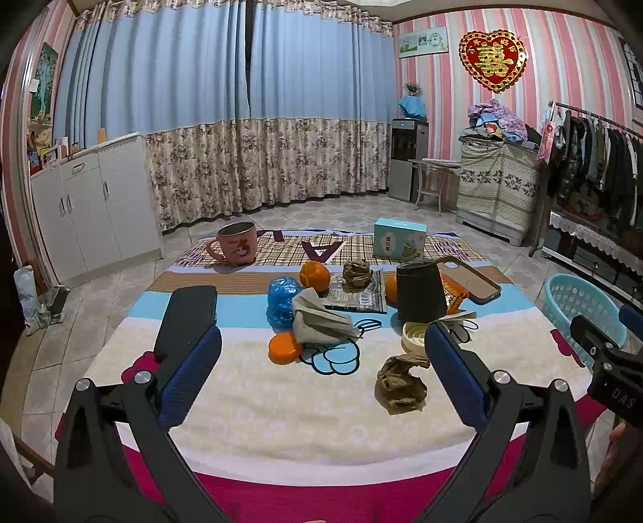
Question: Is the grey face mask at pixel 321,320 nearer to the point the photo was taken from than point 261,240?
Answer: yes

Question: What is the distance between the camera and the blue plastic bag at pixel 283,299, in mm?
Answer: Roughly 327 millimetres from the viewpoint.

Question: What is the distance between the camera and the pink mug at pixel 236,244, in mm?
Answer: I'd estimate 455 millimetres.

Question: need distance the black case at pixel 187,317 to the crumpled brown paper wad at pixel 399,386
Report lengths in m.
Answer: About 0.287 metres apart.

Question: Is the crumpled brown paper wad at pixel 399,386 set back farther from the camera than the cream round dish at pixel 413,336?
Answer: no

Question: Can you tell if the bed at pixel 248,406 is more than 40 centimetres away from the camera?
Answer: no

